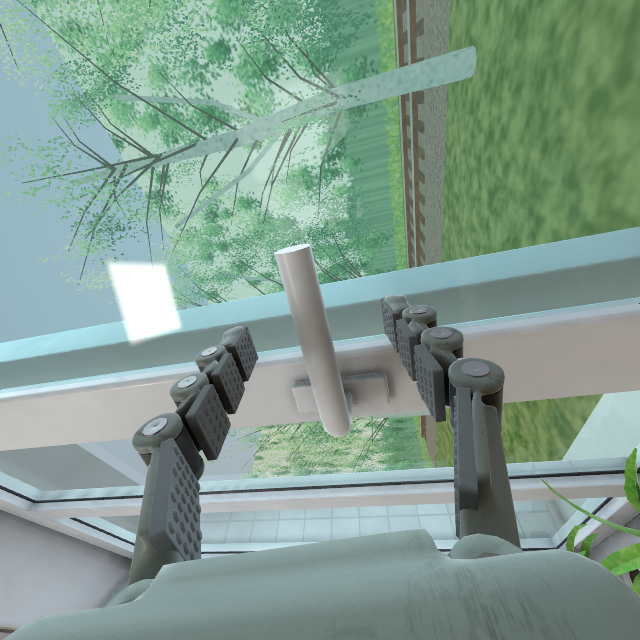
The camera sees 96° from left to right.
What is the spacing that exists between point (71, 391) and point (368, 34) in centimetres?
1303.9

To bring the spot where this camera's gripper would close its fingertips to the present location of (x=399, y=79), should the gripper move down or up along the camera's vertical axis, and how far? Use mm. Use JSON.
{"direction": "up", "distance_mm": 3776}

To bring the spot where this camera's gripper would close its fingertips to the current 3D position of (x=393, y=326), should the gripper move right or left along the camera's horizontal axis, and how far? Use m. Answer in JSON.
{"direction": "right", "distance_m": 0.037}

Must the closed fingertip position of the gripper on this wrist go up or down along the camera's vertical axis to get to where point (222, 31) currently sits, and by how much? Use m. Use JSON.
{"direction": "up", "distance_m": 9.446}

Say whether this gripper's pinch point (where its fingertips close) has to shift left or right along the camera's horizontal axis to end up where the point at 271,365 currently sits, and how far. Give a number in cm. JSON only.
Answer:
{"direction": "left", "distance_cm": 3.5}

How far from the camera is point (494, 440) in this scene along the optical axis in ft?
0.23

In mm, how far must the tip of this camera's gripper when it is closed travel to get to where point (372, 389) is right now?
76

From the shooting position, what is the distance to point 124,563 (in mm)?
1279

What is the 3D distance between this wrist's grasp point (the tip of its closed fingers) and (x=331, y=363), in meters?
0.01

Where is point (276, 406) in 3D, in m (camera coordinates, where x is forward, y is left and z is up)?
(0.228, 0.035, -0.069)

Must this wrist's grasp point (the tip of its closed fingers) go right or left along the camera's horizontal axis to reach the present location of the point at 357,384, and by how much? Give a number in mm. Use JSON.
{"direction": "right", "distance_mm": 28}

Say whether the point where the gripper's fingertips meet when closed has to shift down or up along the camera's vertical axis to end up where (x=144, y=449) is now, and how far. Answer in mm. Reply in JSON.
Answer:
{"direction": "down", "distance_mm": 28}

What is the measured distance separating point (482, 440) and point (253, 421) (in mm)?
204

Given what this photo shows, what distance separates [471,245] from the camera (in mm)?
5578

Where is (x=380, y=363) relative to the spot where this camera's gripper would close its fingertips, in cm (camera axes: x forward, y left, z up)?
(5.2, -4.5, -2.0)

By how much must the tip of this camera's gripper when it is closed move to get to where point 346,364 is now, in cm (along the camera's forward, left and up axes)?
(5.6, -2.1, -2.1)

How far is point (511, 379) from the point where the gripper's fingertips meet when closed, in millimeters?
145

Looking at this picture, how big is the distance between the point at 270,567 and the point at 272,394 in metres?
0.18

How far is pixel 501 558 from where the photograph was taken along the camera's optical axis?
0.04 metres

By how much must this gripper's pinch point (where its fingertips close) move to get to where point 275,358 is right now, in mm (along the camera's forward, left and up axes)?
(67, 32, -18)
